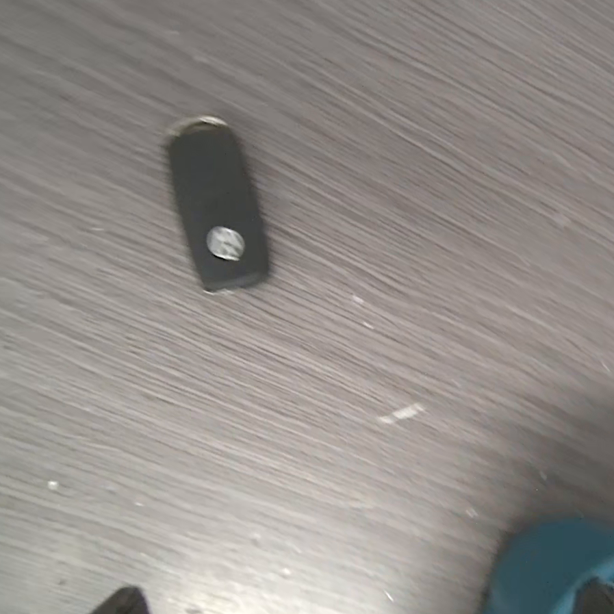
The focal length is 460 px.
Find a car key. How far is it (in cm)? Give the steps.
Location: (216, 205)
Edges: (176, 213), (258, 194)
Apparent size = sqrt((258 - 176)**2 + (213 - 194)**2) = 84 px
Real size ~ 3.5 cm
Depth = focal length * real size / apparent size = 460 * 3.5 / 84 = 19.2 cm
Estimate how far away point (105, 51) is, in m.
0.197
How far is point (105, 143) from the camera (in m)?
0.199
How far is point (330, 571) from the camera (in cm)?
22.4
